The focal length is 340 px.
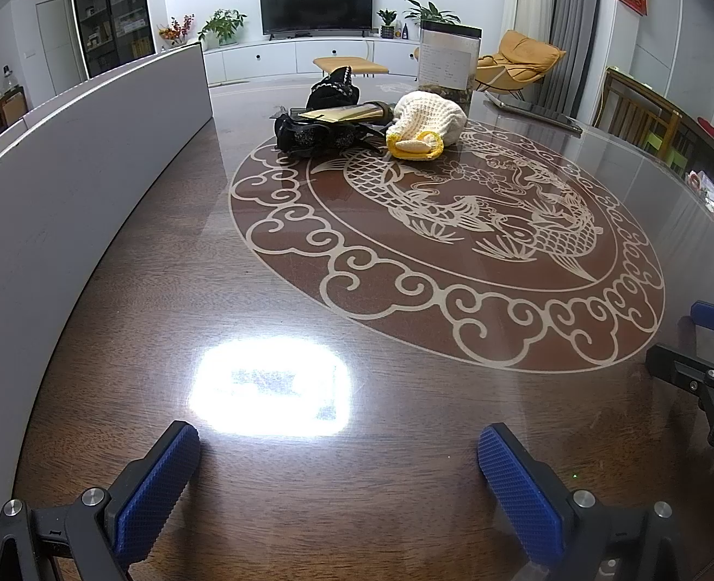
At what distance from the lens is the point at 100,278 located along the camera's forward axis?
17.2 centimetres

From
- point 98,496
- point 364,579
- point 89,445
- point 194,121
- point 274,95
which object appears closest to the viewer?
point 98,496

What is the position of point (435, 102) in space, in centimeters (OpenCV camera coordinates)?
(7.3, -17.3, 26.5)

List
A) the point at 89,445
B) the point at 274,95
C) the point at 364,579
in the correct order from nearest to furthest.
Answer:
1. the point at 364,579
2. the point at 89,445
3. the point at 274,95

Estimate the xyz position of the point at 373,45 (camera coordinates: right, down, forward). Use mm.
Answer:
(165, -1975, 2156)

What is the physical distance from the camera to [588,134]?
17.63 inches

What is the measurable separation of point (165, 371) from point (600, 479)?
8.07 inches

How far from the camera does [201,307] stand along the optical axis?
157 millimetres

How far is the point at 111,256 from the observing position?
185 mm

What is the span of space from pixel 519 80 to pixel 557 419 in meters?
2.277

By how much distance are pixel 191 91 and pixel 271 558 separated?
1.359 feet

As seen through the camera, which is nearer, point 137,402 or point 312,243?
point 137,402

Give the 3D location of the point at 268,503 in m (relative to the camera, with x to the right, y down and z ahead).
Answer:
(-0.031, 0.075, 0.098)

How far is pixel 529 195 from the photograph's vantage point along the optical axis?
9.72 inches

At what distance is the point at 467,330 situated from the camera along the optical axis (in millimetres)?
153

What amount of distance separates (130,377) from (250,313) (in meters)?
0.068

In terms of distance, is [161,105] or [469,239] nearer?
[469,239]

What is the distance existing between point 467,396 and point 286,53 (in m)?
2.894

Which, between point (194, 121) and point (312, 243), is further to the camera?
point (194, 121)

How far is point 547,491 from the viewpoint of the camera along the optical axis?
0.211ft

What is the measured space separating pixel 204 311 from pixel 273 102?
367 mm

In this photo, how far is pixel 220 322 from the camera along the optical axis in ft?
0.496

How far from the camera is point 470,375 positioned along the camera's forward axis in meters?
0.136
